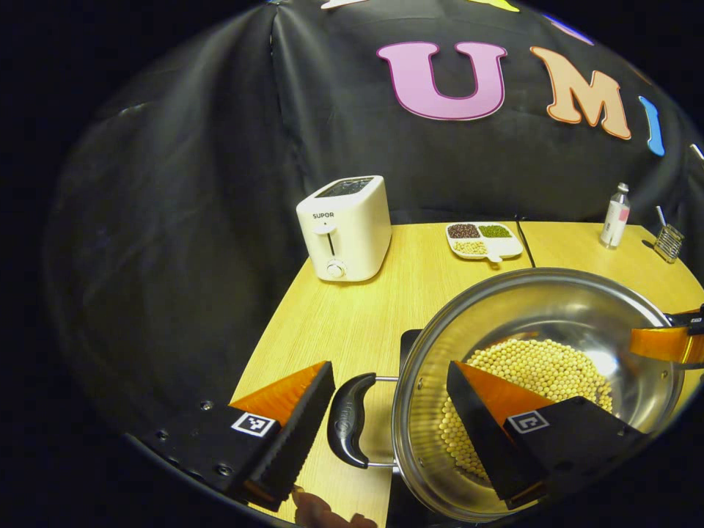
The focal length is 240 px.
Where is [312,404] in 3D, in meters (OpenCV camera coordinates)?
(-0.023, 0.078, 0.096)

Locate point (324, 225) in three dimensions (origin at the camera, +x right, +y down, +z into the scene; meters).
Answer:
(-0.044, -0.067, 0.357)

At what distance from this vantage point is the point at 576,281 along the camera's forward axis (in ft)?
0.467

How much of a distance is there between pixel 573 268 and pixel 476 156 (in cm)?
37.3

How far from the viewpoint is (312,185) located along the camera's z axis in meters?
0.609

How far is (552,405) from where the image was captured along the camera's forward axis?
0.162 feet

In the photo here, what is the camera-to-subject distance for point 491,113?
14.44 inches

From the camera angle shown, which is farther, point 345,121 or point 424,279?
point 345,121

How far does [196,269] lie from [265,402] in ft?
0.990

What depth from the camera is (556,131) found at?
0.312m

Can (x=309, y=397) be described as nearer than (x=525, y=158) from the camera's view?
Yes

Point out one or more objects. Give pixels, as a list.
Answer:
- pot handle (351, 419)

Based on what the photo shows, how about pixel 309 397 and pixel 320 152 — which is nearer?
pixel 309 397

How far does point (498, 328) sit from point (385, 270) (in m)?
0.267

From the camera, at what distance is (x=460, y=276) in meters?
0.367

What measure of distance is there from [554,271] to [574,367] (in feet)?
0.363

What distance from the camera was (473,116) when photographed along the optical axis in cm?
39.2

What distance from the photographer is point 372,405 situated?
8.37 inches
